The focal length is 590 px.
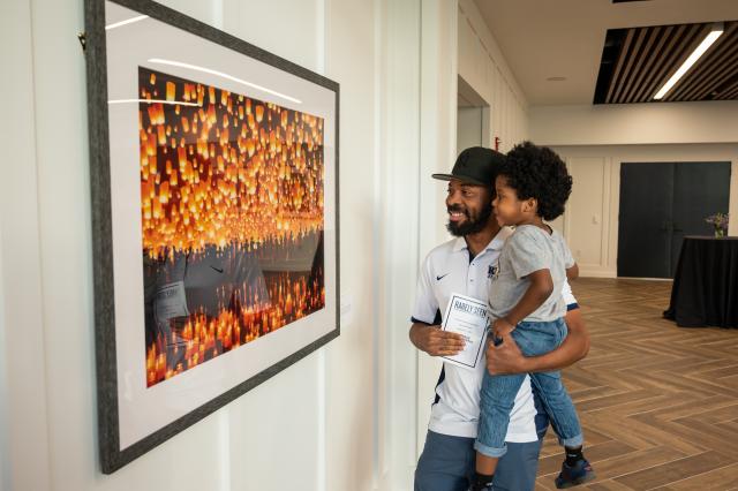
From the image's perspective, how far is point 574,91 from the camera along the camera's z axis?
10.5 meters

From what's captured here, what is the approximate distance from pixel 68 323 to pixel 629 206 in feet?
43.2

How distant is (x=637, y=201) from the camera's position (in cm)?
1256

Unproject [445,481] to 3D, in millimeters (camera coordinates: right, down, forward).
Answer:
(260, 799, 2006)

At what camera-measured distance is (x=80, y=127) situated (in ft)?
3.29

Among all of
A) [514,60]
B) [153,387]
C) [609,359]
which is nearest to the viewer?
[153,387]

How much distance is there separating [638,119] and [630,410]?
8.72 metres

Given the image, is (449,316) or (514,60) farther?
(514,60)

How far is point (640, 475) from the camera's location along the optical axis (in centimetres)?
355

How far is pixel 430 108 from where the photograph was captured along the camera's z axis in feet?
9.39

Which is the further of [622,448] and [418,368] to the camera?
[622,448]

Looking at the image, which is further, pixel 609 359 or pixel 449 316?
pixel 609 359

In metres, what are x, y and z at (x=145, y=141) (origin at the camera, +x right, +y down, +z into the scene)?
(-0.41, -0.19, 1.10)

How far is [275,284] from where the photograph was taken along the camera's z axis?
1.63m

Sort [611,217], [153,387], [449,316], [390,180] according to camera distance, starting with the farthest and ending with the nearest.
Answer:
[611,217] > [390,180] > [449,316] > [153,387]

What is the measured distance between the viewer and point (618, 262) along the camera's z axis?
12789 millimetres

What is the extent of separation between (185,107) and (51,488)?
0.74m

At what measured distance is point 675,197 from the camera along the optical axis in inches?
486

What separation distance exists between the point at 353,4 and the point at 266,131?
1.00 meters

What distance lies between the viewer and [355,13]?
2312 mm

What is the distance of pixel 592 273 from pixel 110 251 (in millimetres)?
12987

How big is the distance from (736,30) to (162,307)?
7632 mm

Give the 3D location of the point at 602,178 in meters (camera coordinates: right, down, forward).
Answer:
(5.02, -1.45, 12.73)
